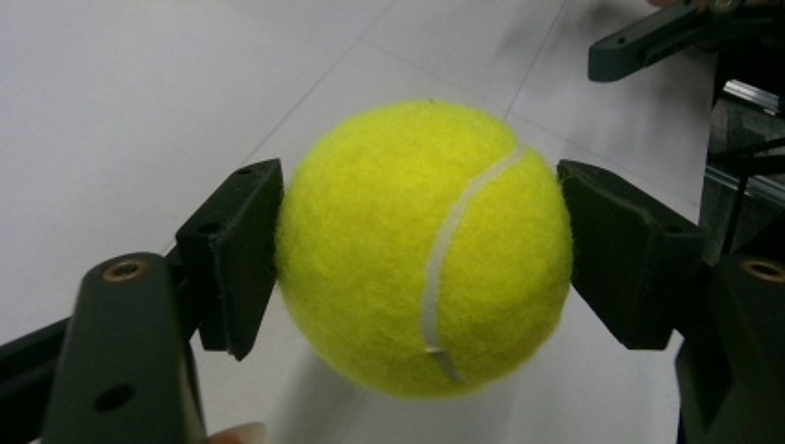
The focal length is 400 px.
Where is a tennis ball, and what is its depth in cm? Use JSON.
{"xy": [423, 241], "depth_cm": 6.0}
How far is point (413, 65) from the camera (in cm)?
22.2
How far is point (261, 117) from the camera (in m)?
0.19
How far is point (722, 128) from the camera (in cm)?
132.7
